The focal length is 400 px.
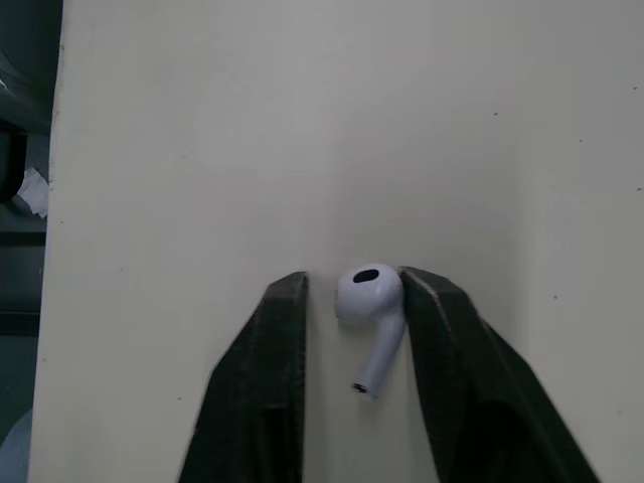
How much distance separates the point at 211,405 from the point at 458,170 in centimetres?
7.9

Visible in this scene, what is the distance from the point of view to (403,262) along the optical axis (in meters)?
0.101

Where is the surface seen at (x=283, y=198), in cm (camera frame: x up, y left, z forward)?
(1.2, 1.0, 10.4)

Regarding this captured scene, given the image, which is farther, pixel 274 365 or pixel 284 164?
pixel 284 164

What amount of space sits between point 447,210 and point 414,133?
2.2 centimetres

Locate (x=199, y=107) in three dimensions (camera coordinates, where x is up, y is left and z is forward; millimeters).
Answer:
(36, 33, 105)

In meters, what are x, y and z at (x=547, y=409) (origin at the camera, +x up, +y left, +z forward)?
(-0.026, -0.035, 0.061)

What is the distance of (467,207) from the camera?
10.1cm

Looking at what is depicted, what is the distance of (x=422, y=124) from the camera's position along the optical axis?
10.2 cm

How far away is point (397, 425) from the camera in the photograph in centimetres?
9.7

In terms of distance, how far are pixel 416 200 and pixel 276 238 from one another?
38 mm

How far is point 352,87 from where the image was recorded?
0.103 metres

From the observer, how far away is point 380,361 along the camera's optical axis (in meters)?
0.096

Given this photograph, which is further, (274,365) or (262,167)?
(262,167)

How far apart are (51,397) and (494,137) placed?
5.37 inches

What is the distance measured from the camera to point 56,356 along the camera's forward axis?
106mm

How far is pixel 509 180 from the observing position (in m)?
0.101

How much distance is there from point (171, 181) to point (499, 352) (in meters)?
0.088

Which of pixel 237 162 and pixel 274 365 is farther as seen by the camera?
pixel 237 162

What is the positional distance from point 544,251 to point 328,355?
0.061m

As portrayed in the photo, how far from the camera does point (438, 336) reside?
7.4 cm
